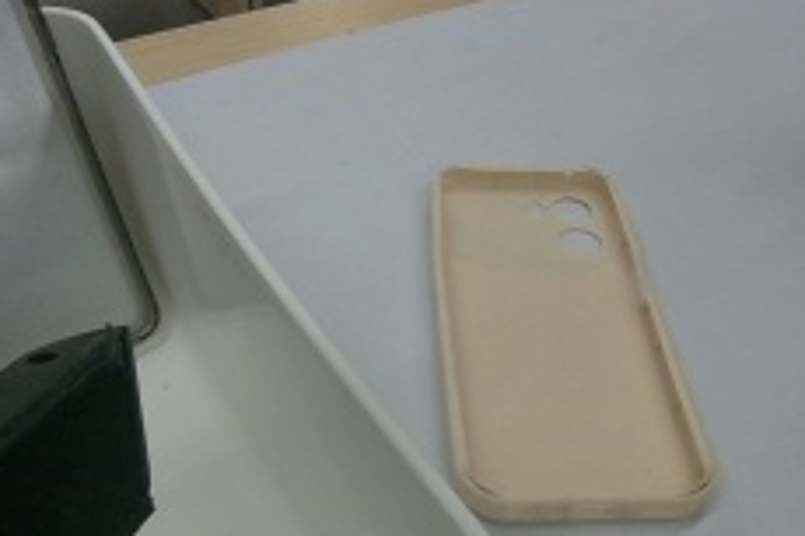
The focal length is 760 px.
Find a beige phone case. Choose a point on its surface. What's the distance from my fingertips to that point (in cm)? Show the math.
Where the fingertips would meet: pixel (500, 352), depth ≈ 11.4 cm
Beige phone case: pixel (575, 425), depth ≈ 25.4 cm
Forward = object depth - fingertip depth = 25.4 - 11.4 = 14.0 cm
Right of the fingertips ≈ 3.7 cm
Down from the fingertips ≈ 3.4 cm
Total distance = √(forward² + right² + down²) = √(14.0² + 3.7² + 3.4²) = 14.9 cm
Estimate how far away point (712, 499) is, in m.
0.24
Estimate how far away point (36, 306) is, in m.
0.24
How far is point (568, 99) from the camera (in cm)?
41.0
